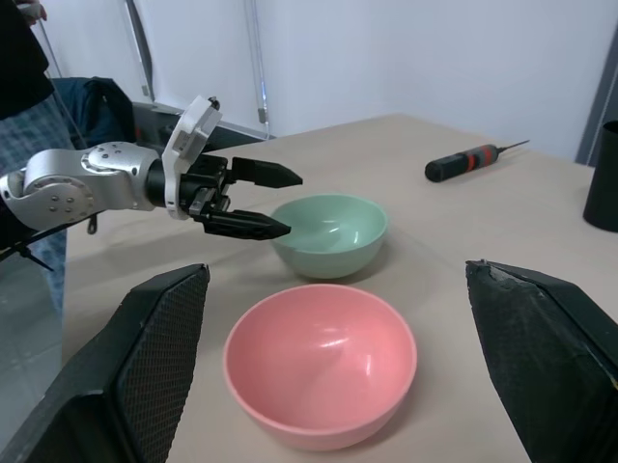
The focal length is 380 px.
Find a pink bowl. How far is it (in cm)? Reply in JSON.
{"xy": [324, 361], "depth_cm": 30.3}
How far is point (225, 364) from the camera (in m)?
0.250
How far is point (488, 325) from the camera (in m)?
0.088
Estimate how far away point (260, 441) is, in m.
0.252
